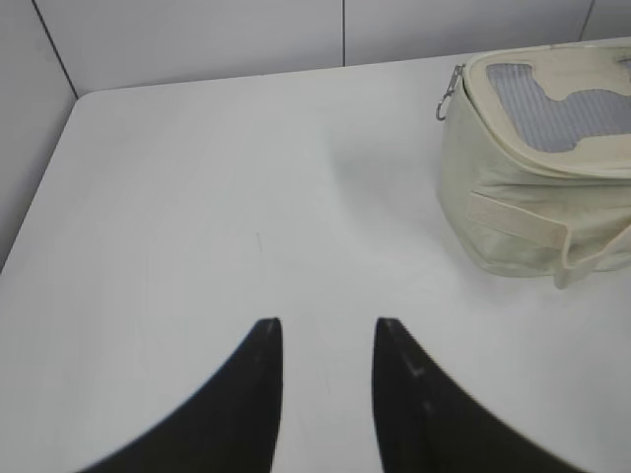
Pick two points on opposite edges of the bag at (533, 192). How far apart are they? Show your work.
Physical size ≈ 19.6 cm
Edge pixels: (533, 47), (533, 276)
Apparent size = 276 - 47 = 229 px
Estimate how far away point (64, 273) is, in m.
0.47
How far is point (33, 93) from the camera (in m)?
0.61
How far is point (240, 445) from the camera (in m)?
0.07
